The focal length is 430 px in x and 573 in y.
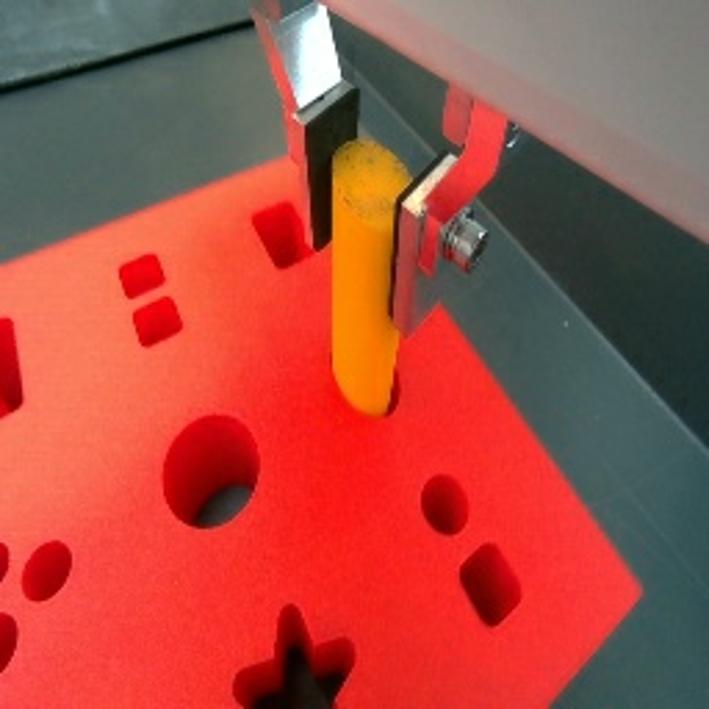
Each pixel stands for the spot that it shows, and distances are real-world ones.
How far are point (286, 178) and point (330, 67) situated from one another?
12.1 cm

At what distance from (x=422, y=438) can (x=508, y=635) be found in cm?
5.9

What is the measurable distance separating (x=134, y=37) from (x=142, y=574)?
387mm

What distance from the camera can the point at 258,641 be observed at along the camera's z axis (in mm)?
136

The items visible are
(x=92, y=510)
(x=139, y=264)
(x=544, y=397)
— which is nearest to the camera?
(x=92, y=510)

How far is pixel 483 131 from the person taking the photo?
0.093m

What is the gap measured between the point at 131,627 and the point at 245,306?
0.346 feet

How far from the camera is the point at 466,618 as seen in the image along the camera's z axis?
143 millimetres

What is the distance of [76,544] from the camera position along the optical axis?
0.145 m

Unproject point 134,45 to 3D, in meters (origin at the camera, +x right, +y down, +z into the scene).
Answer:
(-0.193, -0.211, 0.390)

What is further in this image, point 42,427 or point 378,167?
point 42,427

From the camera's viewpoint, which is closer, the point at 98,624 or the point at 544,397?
the point at 98,624

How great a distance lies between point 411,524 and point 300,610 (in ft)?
0.147

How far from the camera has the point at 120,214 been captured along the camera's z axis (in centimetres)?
29.6

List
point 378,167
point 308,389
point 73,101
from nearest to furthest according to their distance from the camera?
point 378,167
point 308,389
point 73,101

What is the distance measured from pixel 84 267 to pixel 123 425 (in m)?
0.073

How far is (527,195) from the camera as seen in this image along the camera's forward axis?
0.972 feet

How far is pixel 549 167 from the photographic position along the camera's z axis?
11.04 inches

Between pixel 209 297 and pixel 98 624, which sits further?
pixel 209 297

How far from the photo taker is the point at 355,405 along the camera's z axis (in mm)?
177

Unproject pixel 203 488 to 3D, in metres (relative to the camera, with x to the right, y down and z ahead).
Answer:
(-0.065, 0.046, 0.195)

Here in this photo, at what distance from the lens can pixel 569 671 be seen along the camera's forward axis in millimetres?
138

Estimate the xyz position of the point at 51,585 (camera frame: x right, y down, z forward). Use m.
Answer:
(-0.104, 0.061, 0.150)
